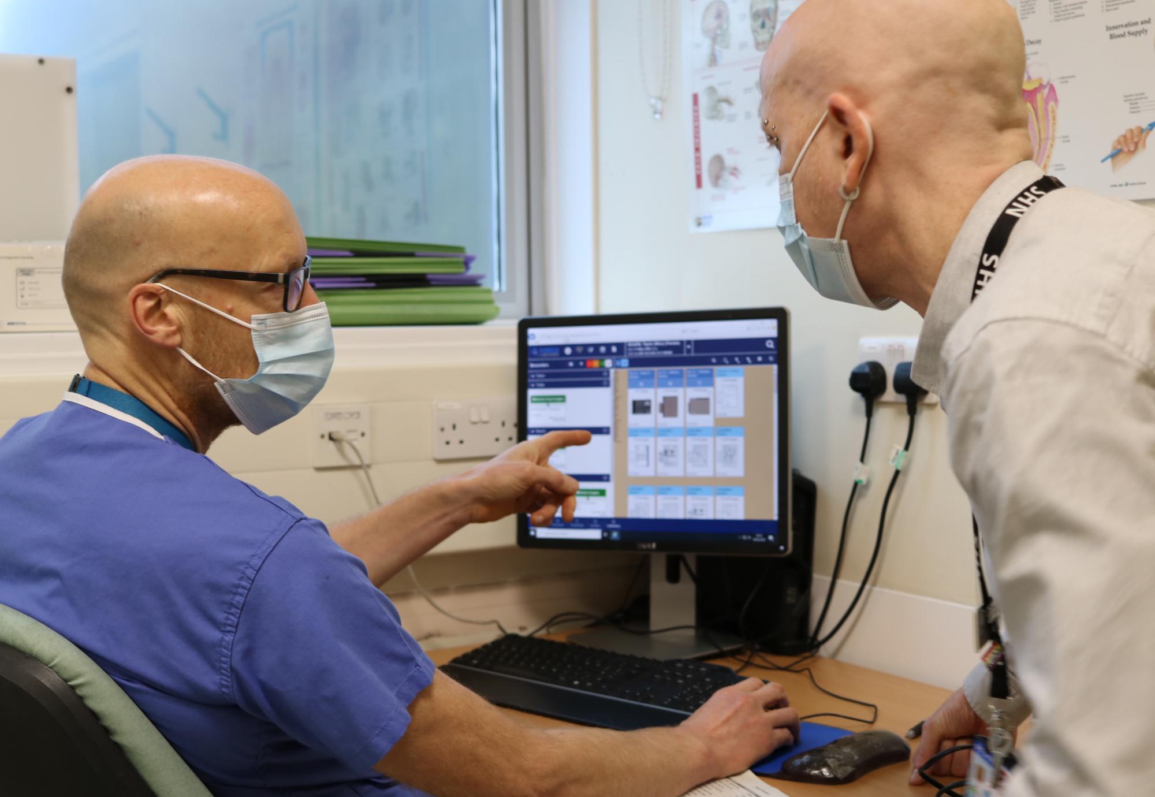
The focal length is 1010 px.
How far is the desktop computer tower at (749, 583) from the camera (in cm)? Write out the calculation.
Opposite edges: (796, 469), (786, 653)
Physical size ≈ 32.0 cm
Apparent size = sqrt((796 - 786)^2 + (653 - 469)^2) = 184 px
Depth = focal length * physical size / apparent size = 1010 * 32.0 / 184 = 175.7 cm
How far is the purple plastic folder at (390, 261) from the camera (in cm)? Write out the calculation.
Opposite edges: (312, 262), (468, 267)
Physical size ≈ 28.8 cm
Apparent size = sqrt((468 - 312)^2 + (267 - 262)^2) = 156 px
Depth = focal length * physical size / apparent size = 1010 * 28.8 / 156 = 186.5 cm
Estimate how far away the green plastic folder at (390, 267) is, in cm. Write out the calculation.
Opposite edges: (311, 266), (467, 264)
Physical size ≈ 29.4 cm
Apparent size = sqrt((467 - 311)^2 + (266 - 264)^2) = 156 px
Depth = focal length * physical size / apparent size = 1010 * 29.4 / 156 = 190.3 cm
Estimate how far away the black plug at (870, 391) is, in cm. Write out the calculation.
Opposite edges: (867, 361), (867, 417)
Physical size ≈ 9.1 cm
Apparent size = 417 - 361 = 56 px
Depth = focal length * physical size / apparent size = 1010 * 9.1 / 56 = 164.1 cm
